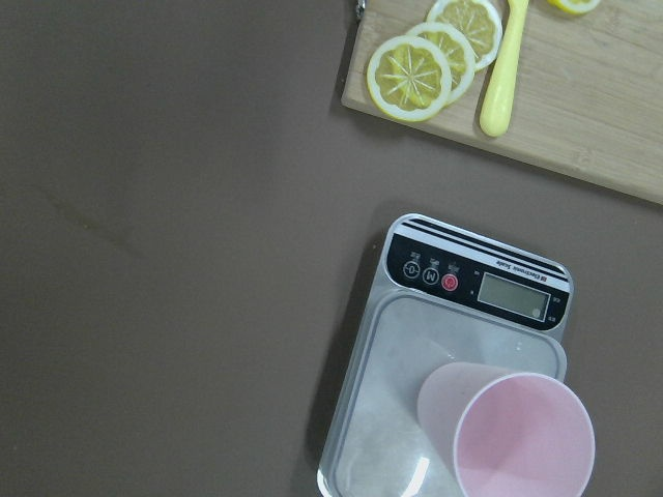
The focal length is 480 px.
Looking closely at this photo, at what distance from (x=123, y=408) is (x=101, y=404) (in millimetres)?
15

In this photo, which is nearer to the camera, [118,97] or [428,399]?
[428,399]

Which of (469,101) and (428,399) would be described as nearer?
(428,399)

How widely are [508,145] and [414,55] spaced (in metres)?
0.094

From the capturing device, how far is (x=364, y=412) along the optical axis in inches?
12.25

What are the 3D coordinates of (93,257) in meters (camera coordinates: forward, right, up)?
(0.320, -0.158, -0.004)

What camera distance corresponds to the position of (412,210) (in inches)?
14.03

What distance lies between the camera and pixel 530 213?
1.221 ft

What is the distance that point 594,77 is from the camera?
36.5cm

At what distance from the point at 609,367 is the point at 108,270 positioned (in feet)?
1.256

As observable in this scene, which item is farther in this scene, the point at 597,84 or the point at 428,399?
the point at 597,84

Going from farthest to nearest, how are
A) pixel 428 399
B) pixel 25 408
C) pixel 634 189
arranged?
pixel 634 189
pixel 25 408
pixel 428 399

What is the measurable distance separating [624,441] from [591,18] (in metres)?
0.332

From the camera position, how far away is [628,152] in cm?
36.9

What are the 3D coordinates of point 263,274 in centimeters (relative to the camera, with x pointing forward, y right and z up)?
(33.8, -4.8, -1.7)

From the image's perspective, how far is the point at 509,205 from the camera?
1.211 feet

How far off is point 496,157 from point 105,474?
357 mm

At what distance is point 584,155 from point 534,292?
0.112 m

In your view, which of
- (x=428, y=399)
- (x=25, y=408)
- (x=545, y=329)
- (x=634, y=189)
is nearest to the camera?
(x=428, y=399)

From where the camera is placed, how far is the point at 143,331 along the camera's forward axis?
0.325m

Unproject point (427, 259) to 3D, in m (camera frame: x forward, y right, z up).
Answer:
(0.336, 0.066, -0.006)

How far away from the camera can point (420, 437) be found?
316 millimetres

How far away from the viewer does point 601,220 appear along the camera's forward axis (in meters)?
0.382
